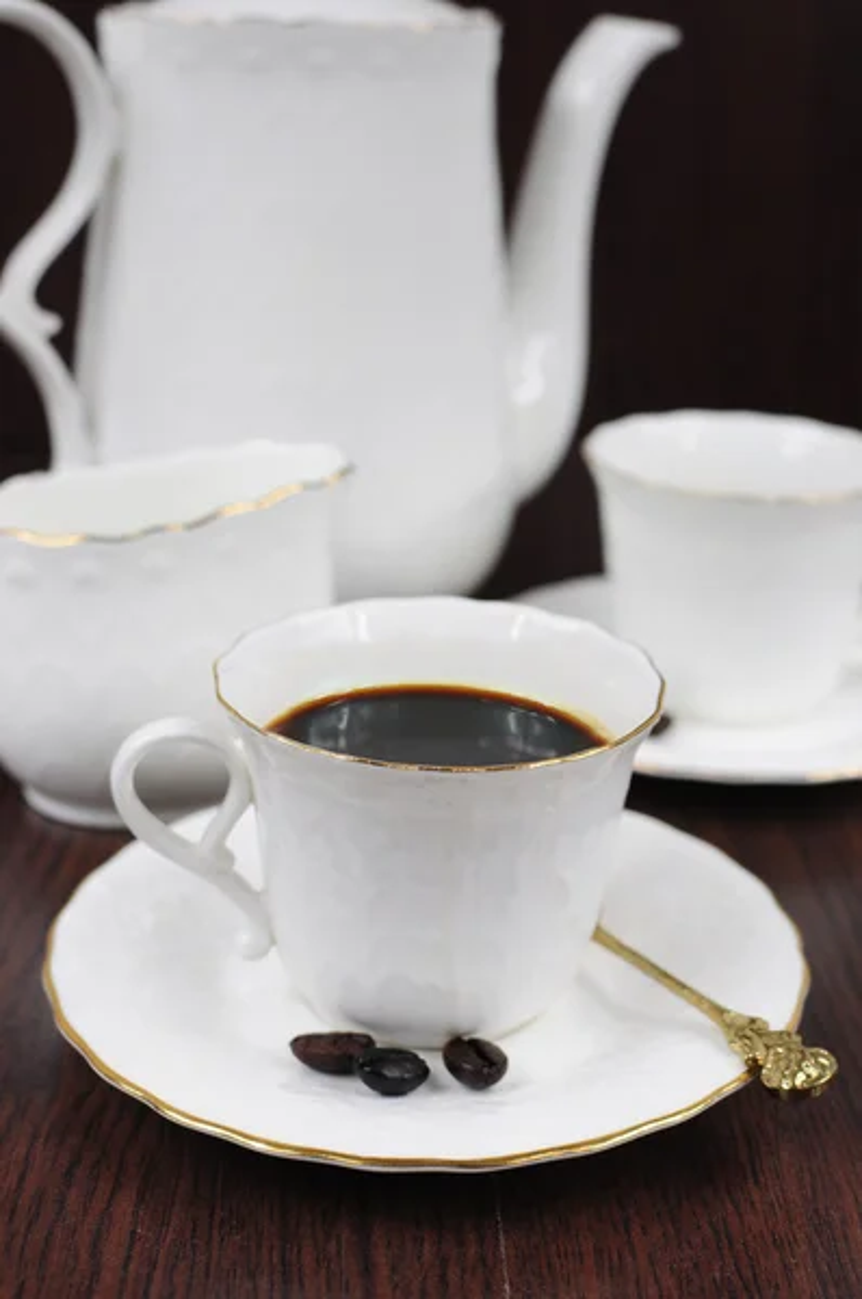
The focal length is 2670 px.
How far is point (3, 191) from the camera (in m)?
0.950
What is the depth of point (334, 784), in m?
0.481
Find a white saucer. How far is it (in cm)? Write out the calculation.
Position in the image: (557, 1066)
Edges: (57, 1020), (798, 1014)
Span in the image = sqrt((798 - 57)**2 + (1020 - 1014)**2) = 741 px
Actual span ~ 13.9 cm
Depth = focal length * actual span / span in the image = 2670 * 13.9 / 741 = 50.1 cm
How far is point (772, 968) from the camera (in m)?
0.507
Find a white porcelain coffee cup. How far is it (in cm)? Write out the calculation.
Position in the image: (416, 836)
Edges: (144, 841), (624, 789)
Span in the image = sqrt((624 - 144)**2 + (841 - 789)**2) = 483 px
Actual span ~ 9.0 cm
Depth = focal length * actual span / span in the image = 2670 * 9.0 / 483 = 49.8 cm
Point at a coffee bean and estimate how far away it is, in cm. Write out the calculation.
Position in the image: (330, 1051)
Edges: (293, 1053), (373, 1044)
Span in the image = sqrt((373 - 293)**2 + (1053 - 1044)**2) = 81 px
Actual span ~ 1.5 cm
Depth = focal length * actual span / span in the image = 2670 * 1.5 / 81 = 49.4 cm
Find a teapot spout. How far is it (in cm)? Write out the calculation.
Position in the image: (566, 237)
Edges: (523, 496), (609, 16)
Span in the image = sqrt((609 - 523)**2 + (496 - 16)**2) = 488 px
Actual span ~ 13.0 cm
Depth = focal length * actual span / span in the image = 2670 * 13.0 / 488 = 71.1 cm
